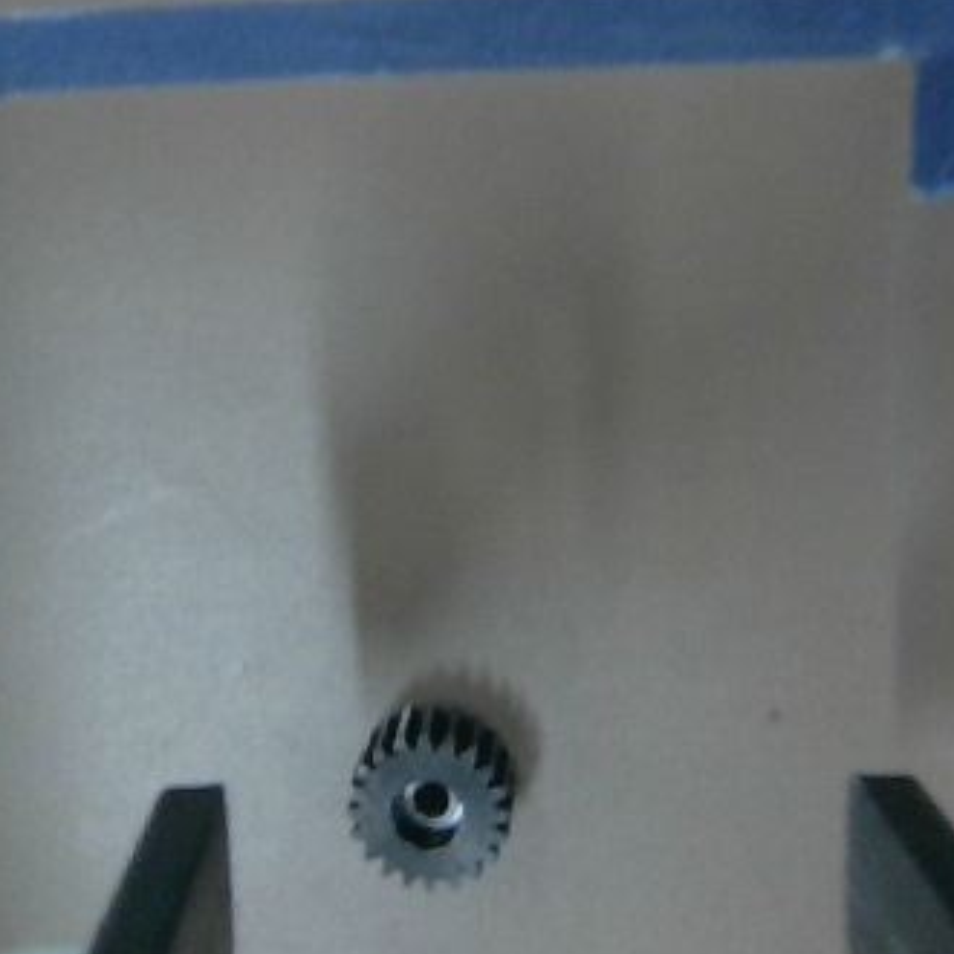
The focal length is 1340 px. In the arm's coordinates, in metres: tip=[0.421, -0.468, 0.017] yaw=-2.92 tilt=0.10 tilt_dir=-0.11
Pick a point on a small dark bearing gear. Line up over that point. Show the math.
Small dark bearing gear: at (432, 784)
Spot straight below the gripper: (537, 764)
Offset right in the image ≈ -0.014 m
Offset up in the image ≈ -0.002 m
Image right, in the arm's axes = (cos(yaw), sin(yaw)) = (cos(-2.92), sin(-2.92)) = (-0.976, -0.220)
Image up, in the arm's axes = (-sin(yaw), cos(yaw)) = (0.220, -0.976)
Move = offset right × image right + offset up × image up = -0.014 × (-0.976, -0.220) + (-0.002) × (0.220, -0.976) = (0.013, 0.005) m
Goal = tip + move = (0.421, -0.468) + (0.013, 0.005) = (0.434, -0.463) m
Length of the move = √(0.013² + 0.005²) = 0.014 m
Already lined up (within 0.02 m)? 0.014 < 0.02, so yes
